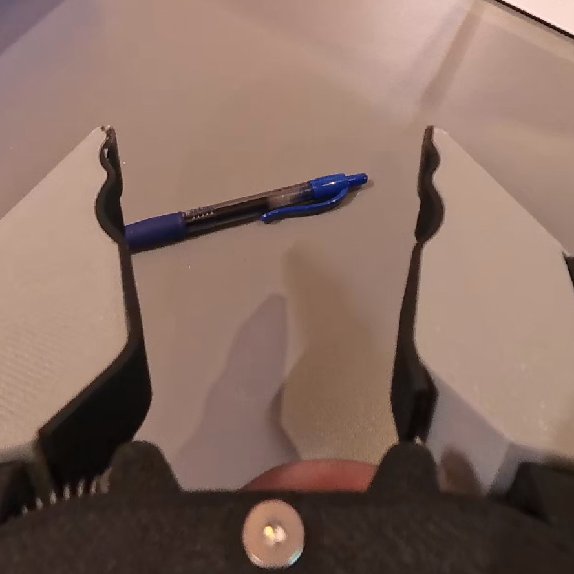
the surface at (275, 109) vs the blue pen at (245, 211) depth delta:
35 millimetres
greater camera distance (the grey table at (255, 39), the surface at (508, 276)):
the grey table at (255, 39)
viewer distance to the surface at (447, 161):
112 millimetres
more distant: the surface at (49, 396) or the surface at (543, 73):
the surface at (543, 73)
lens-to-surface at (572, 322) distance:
81 millimetres
